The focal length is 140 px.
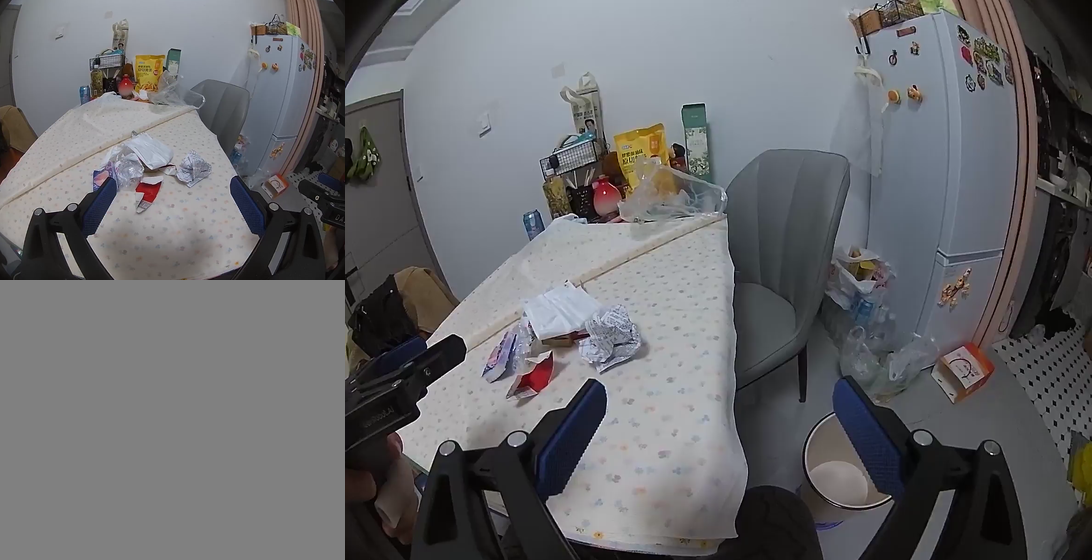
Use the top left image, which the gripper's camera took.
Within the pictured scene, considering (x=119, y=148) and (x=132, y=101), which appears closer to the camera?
(x=119, y=148)

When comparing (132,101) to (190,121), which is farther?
(132,101)

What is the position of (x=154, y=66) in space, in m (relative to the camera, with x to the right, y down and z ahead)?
(-0.115, -0.472, 0.817)

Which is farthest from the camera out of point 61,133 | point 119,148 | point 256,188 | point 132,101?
point 256,188

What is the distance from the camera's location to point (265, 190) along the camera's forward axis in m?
1.15

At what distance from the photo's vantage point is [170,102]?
1.924 feet

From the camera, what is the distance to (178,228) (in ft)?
0.67

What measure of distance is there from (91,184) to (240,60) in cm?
143.1

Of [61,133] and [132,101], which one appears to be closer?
[61,133]

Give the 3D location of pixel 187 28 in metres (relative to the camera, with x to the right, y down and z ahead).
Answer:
(0.120, -0.908, 0.880)

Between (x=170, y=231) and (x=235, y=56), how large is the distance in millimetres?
1385

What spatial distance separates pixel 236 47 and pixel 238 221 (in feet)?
4.47

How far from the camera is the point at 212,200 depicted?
0.855 feet

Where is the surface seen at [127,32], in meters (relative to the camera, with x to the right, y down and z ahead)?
(-0.339, -0.801, 0.786)

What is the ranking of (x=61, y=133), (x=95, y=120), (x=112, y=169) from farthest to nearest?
(x=95, y=120) → (x=61, y=133) → (x=112, y=169)

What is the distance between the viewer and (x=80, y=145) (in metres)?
0.37

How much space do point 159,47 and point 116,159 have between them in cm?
100.1

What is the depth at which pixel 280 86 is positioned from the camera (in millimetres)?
788

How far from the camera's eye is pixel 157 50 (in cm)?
94.9

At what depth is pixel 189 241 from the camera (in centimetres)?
18.3

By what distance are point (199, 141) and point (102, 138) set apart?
0.31 meters

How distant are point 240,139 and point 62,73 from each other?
5.919 ft

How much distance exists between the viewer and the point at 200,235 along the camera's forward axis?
0.19 metres
